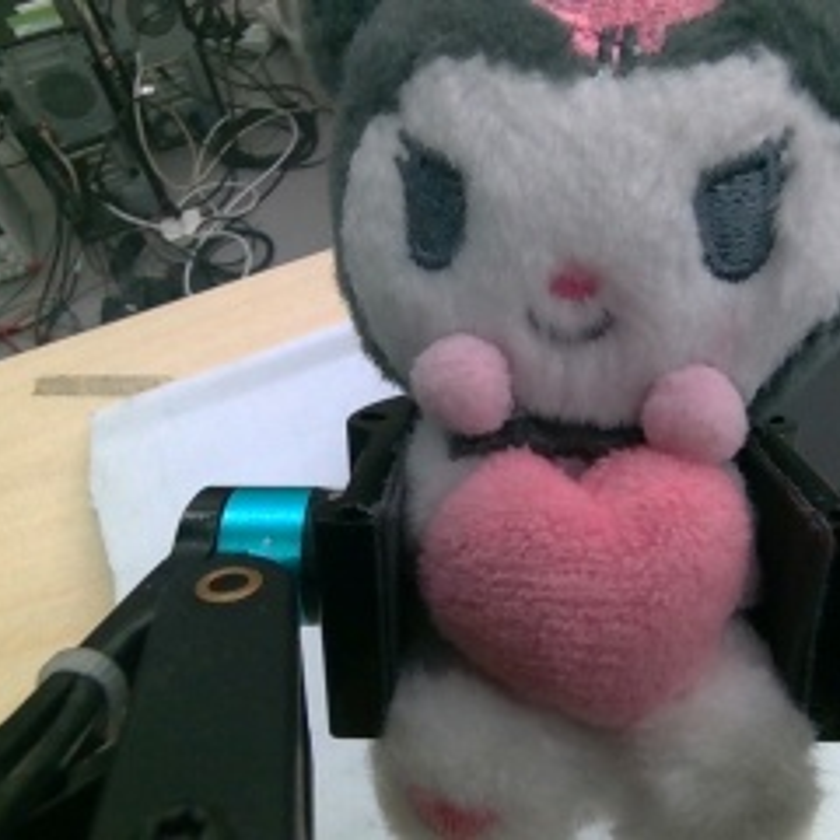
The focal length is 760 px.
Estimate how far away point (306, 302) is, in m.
0.39
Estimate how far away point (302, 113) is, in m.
1.59
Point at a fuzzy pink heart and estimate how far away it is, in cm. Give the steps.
Location: (586, 568)
Edge pixels: (440, 513), (724, 622)
Apparent size = √((724 - 440)² + (622 - 513)²) = 304 px
True size ≈ 2.9 cm
Distance = focal length · true size / apparent size = 760 · 2.9 / 304 = 7.2 cm
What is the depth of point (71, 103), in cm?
120.9
